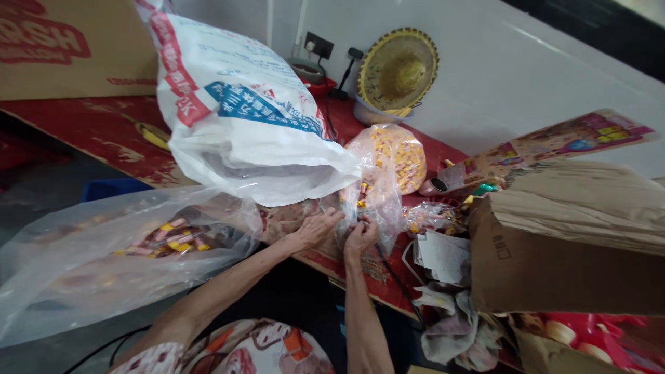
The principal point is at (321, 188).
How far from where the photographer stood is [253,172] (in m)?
0.480

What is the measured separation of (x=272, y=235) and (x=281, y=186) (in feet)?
0.600

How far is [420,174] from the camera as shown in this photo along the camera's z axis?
2.085ft

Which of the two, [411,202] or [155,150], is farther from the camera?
[411,202]

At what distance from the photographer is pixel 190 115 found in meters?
0.331

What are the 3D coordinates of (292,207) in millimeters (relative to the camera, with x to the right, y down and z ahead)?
(-83, 73, 468)

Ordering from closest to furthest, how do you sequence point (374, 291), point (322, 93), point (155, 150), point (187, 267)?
point (187, 267)
point (374, 291)
point (155, 150)
point (322, 93)

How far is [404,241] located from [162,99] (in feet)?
2.906

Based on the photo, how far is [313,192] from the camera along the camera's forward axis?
19.58 inches

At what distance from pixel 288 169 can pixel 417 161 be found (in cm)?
50.3

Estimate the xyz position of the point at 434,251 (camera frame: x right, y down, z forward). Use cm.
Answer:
(31.4, 23.2, 44.7)

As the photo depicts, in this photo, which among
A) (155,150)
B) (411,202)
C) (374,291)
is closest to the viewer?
(374,291)

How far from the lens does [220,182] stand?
0.356 meters

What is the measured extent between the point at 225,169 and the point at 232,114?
0.188m

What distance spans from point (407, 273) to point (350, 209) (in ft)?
0.900

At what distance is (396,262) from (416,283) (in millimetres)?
80

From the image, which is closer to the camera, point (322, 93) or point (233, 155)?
point (233, 155)

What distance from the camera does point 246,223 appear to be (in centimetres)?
38.0

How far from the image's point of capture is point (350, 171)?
488mm

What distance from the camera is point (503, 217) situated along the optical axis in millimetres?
196

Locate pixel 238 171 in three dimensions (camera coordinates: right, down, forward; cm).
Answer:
(-22.9, -6.1, 44.9)

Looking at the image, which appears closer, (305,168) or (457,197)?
(305,168)

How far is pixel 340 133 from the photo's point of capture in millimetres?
751
